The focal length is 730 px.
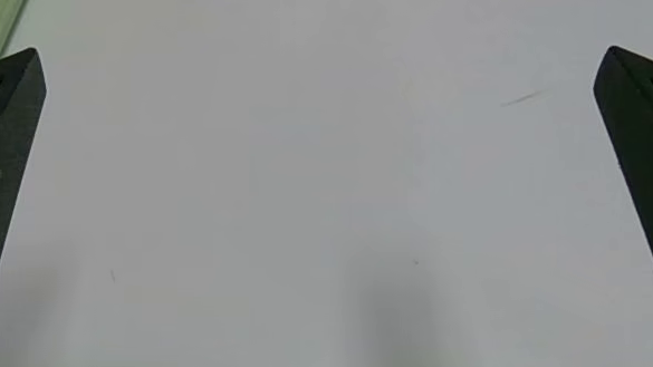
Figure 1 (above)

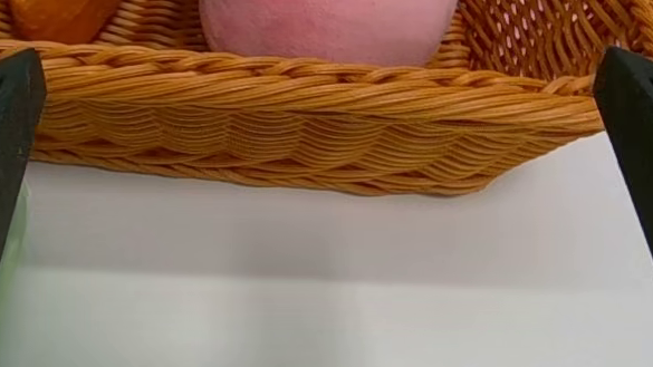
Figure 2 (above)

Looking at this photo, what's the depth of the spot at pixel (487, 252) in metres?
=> about 0.293 metres
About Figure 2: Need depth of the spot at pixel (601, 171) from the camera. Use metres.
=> about 0.334 metres
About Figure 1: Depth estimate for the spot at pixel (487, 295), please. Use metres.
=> about 0.213 metres
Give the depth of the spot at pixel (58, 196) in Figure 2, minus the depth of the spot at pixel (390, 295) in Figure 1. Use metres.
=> 0.064 metres
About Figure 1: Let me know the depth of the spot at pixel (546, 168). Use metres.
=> about 0.246 metres
